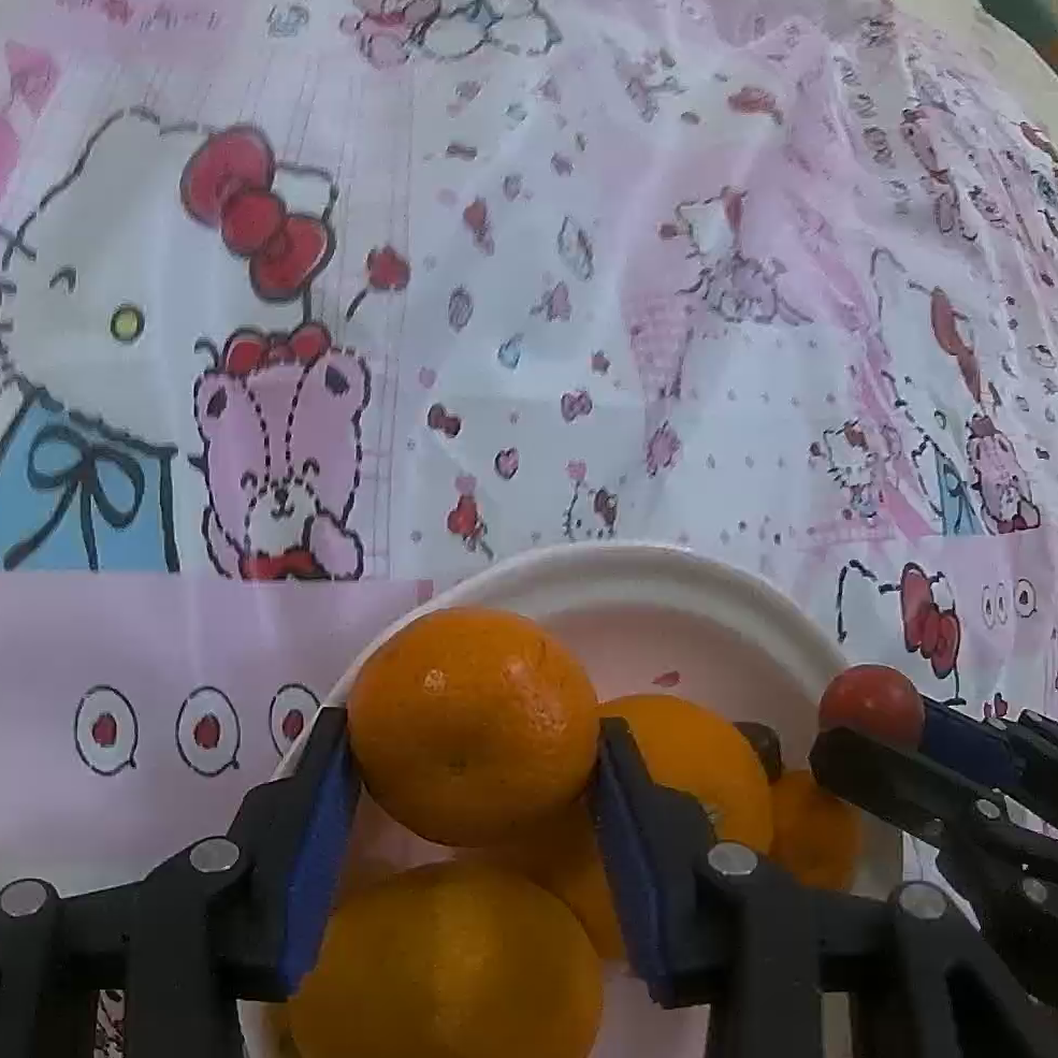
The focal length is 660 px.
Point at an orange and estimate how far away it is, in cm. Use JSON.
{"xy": [472, 722], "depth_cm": 9.4}
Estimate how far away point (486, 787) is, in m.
0.093
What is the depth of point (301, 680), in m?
0.140
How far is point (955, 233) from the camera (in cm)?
26.5
